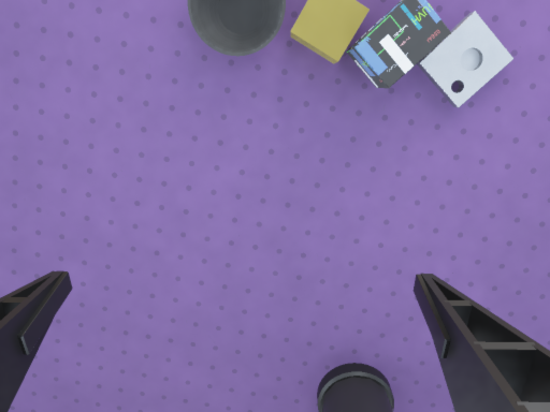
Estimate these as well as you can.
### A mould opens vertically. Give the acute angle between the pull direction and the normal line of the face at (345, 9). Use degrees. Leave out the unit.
0

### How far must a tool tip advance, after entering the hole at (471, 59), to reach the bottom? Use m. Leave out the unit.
0.007

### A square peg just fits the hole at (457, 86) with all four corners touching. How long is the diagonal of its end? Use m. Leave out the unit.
0.012

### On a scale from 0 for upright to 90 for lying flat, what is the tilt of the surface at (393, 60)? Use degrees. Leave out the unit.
90

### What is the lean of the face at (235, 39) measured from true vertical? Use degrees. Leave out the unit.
44

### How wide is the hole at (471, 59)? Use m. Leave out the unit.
0.021

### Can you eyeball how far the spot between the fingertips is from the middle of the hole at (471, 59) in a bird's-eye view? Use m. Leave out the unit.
0.194

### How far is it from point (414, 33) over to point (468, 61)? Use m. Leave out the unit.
0.091

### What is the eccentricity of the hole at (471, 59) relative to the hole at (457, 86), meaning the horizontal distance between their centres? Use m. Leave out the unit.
0.027

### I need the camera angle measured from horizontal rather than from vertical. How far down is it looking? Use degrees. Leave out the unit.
74

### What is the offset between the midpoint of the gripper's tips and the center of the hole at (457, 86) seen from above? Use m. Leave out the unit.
0.177

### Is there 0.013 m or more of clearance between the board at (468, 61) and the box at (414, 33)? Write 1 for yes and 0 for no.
0

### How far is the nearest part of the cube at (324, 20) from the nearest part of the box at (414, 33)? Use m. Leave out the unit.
0.004

